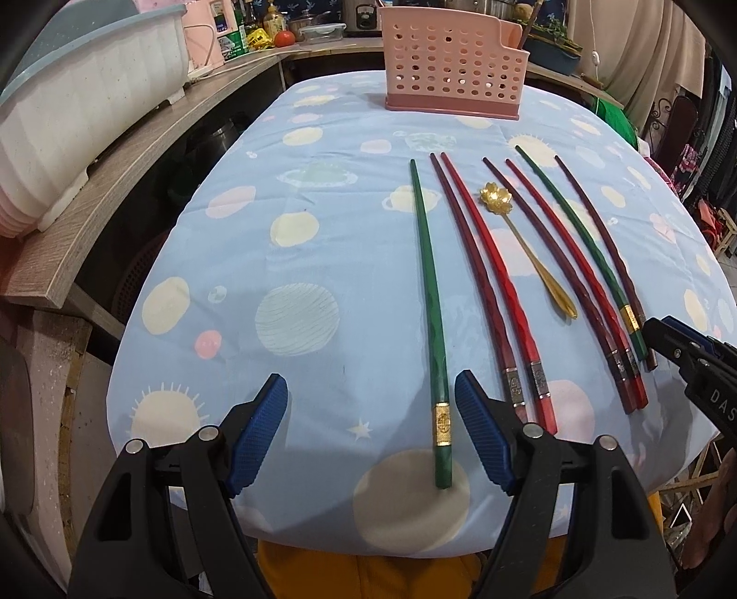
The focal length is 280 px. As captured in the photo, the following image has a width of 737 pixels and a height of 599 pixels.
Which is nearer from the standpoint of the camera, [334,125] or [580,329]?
[580,329]

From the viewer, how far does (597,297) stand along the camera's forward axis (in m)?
0.146

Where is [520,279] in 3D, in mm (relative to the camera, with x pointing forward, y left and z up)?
(159, -95, 12)

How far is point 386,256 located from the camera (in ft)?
0.572

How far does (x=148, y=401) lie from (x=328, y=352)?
0.124 m

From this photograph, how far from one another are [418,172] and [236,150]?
21.8 centimetres

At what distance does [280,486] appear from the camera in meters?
0.107

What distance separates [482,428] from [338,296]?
0.347ft

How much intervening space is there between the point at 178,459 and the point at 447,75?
40.6cm

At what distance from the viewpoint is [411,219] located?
0.626ft

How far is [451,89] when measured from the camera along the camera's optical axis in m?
0.272

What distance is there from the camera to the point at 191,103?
257 mm

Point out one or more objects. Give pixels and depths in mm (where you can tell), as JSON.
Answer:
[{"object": "wooden shelf", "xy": [115, 184]}, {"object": "blue tablecloth", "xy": [322, 221], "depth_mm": 195}, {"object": "pink perforated utensil basket", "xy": [454, 60]}, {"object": "gold spoon", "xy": [525, 240], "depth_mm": 177}]

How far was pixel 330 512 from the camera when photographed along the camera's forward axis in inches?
3.96

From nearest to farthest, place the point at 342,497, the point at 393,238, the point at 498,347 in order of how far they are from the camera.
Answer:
1. the point at 342,497
2. the point at 498,347
3. the point at 393,238

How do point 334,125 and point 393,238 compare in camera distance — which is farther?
point 334,125

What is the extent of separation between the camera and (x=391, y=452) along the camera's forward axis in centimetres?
11.5

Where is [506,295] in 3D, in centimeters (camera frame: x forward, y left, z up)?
(15.2, -8.0, 0.2)
